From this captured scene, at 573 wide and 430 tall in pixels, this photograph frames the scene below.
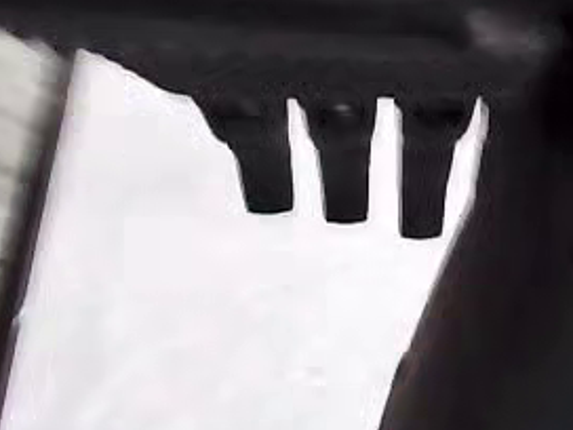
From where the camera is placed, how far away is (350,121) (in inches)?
5.39

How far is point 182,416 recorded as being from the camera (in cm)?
71.4

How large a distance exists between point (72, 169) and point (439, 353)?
3.081 feet

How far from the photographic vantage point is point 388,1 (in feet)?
0.165

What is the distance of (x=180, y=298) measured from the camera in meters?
0.771

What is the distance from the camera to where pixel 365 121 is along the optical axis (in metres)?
0.138

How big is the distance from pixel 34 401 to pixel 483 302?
0.885 meters

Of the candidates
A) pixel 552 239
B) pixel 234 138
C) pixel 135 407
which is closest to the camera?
pixel 552 239

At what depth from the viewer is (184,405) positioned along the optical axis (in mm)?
717

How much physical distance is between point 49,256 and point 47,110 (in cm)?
21.1

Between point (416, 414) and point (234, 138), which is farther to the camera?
point (234, 138)

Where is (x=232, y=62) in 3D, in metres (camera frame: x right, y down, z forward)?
(-0.005, -0.016, 0.071)

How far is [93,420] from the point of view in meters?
0.782

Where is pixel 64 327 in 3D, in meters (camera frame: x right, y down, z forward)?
(-0.275, 0.145, 0.859)

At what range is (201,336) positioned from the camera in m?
0.735

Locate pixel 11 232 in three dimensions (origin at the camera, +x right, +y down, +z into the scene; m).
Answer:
(-0.347, 0.027, 0.900)

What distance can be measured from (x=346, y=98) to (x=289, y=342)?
0.613 metres

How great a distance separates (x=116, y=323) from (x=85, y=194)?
19.8 centimetres

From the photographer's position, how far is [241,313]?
2.350 ft

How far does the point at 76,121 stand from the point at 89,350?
1.101 ft

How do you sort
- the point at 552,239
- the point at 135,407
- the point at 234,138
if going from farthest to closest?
the point at 135,407, the point at 234,138, the point at 552,239

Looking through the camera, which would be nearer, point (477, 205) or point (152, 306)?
point (477, 205)
